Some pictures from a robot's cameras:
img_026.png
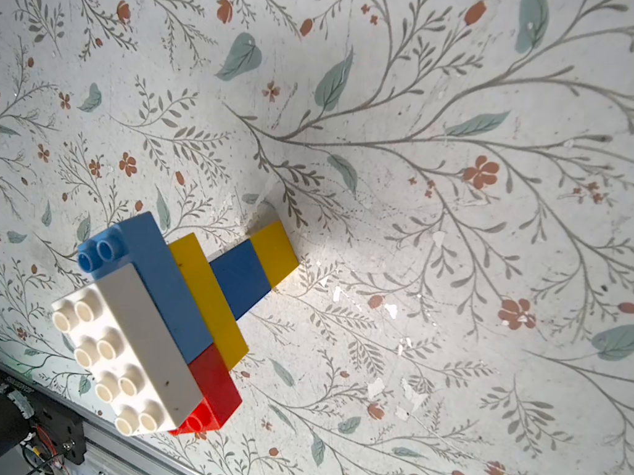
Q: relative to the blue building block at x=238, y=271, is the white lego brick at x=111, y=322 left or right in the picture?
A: left
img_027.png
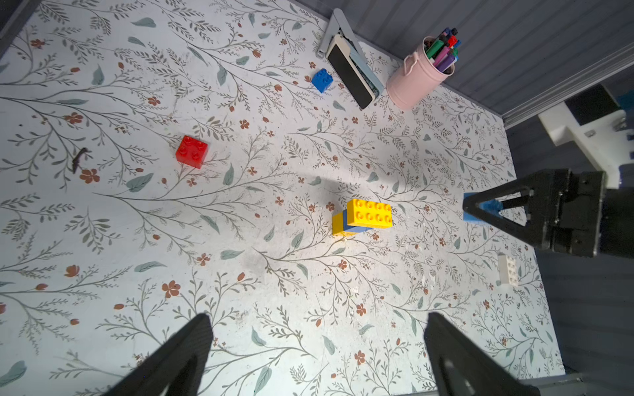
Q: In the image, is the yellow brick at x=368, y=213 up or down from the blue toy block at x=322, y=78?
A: down
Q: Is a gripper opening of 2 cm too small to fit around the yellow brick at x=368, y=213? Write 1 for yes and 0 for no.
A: 1
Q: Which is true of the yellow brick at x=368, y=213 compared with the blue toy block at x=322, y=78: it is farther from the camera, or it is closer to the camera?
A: closer
